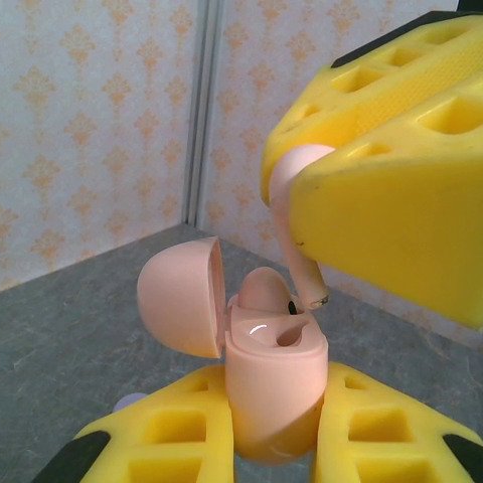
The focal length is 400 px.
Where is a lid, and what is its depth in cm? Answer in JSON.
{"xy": [180, 282], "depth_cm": 7.1}
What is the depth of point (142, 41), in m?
0.674
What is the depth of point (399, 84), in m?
0.077
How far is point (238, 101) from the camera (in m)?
0.804
